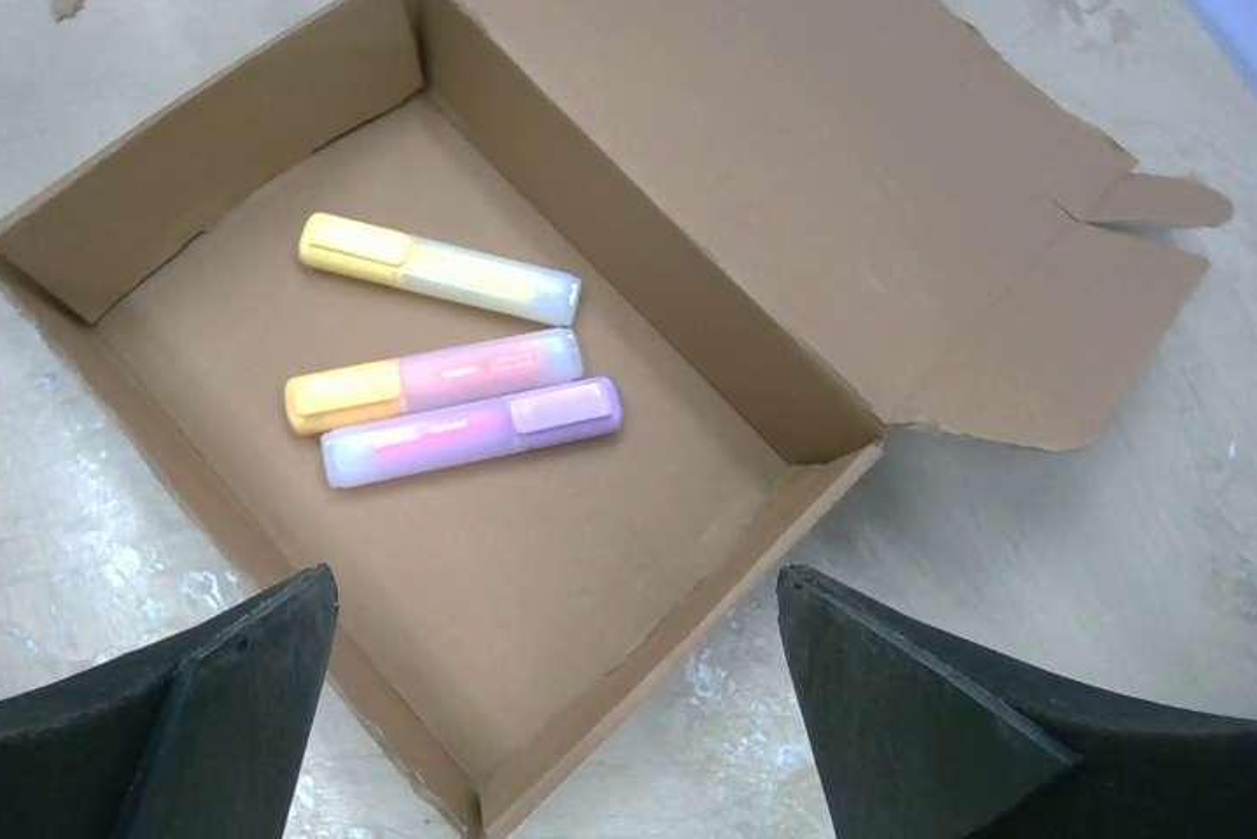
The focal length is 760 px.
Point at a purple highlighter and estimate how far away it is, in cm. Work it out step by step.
Pixel: (415, 444)
Edge pixels: (324, 462), (619, 402)
Apparent span = √((619 - 324)² + (462 - 402)²) = 301 px
True span ≈ 11.6 cm
Distance from the camera = focal length × true span / apparent span = 760 × 11.6 / 301 = 29.3 cm
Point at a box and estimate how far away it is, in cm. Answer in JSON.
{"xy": [828, 207], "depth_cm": 30.3}
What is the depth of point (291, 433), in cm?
30.4
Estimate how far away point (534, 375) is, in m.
0.303
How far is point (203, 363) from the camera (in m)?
0.308
